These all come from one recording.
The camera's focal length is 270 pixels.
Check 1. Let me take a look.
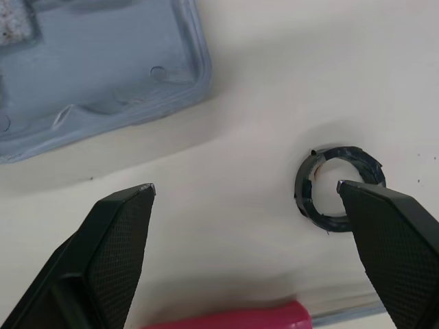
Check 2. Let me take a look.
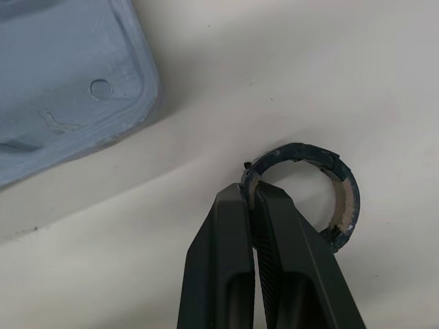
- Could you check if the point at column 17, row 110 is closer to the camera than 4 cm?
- No
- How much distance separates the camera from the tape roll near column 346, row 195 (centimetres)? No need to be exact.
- It's roughly 9 cm from the lens.
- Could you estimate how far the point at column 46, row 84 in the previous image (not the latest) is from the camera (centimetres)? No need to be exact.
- 12 cm.
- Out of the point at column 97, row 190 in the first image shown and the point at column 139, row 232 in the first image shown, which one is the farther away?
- The point at column 97, row 190 in the first image shown is deeper.
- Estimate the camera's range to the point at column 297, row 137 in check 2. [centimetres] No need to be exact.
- Close to 10 cm.
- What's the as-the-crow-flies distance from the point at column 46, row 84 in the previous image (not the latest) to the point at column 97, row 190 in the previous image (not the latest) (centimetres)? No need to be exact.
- Around 5 cm, point to point.
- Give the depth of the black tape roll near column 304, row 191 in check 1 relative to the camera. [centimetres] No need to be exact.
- That's 13 cm.
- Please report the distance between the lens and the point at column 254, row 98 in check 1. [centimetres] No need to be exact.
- Estimated at 13 cm.
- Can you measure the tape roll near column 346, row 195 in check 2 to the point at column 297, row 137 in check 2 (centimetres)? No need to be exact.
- Close to 3 cm.
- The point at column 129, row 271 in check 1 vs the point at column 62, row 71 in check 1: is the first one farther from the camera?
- No
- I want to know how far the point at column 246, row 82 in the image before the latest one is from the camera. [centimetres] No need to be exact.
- It's roughly 13 cm from the lens.
